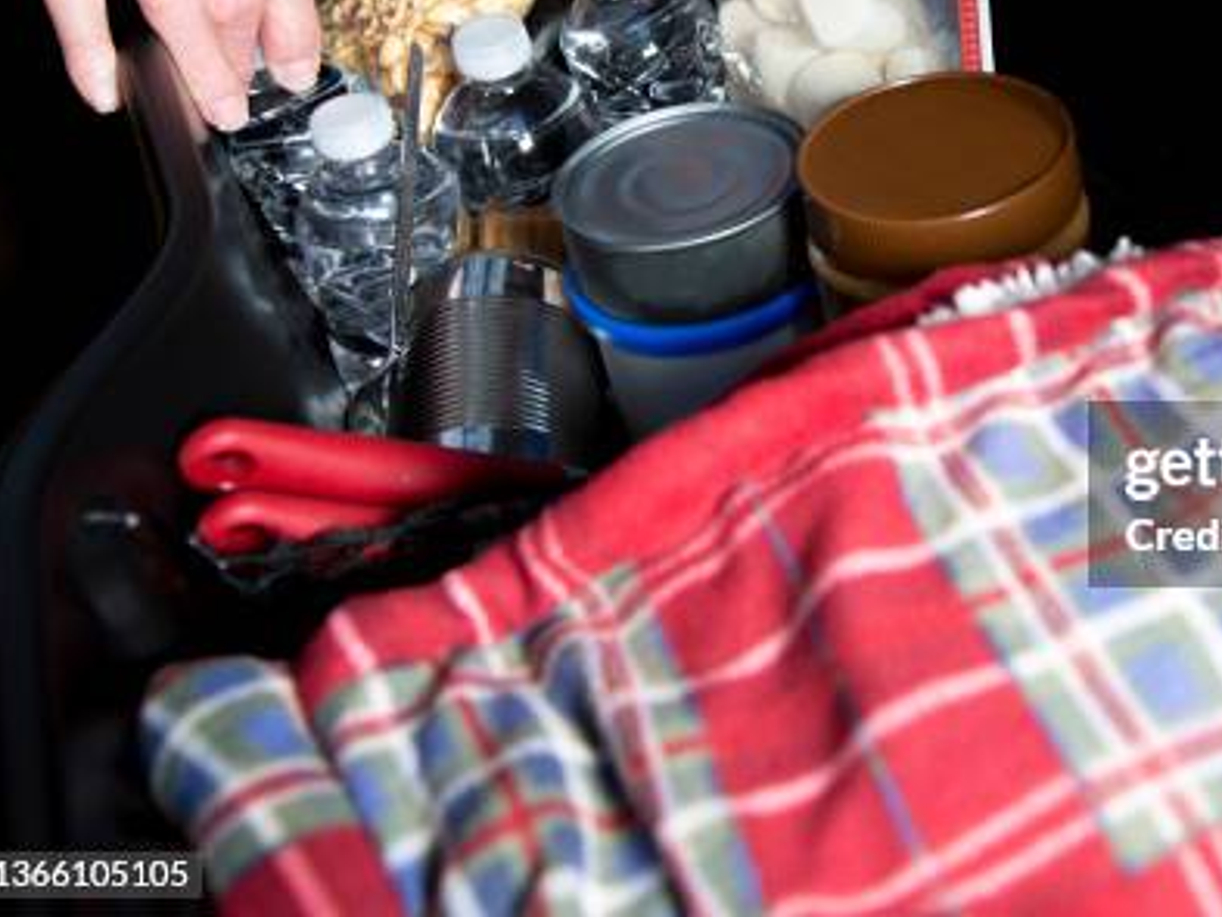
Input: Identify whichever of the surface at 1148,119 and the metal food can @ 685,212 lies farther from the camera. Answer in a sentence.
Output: Of the pair the surface at 1148,119 and the metal food can @ 685,212, the one farther out is the surface at 1148,119.
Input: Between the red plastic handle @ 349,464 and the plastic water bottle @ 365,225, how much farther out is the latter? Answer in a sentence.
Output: The depth gap between the red plastic handle @ 349,464 and the farther plastic water bottle @ 365,225 is 19.8 cm.
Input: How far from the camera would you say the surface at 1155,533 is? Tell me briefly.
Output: The depth at the surface at 1155,533 is 77.6 cm.
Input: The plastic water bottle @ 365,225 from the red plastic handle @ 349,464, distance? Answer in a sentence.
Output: The distance of the plastic water bottle @ 365,225 from the red plastic handle @ 349,464 is about 21.7 cm.
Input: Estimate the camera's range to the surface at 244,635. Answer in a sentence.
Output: Seen from the camera, the surface at 244,635 lies at a depth of 85.4 cm.
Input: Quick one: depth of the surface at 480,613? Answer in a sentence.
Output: In this image, the depth of the surface at 480,613 is roughly 77.4 cm.
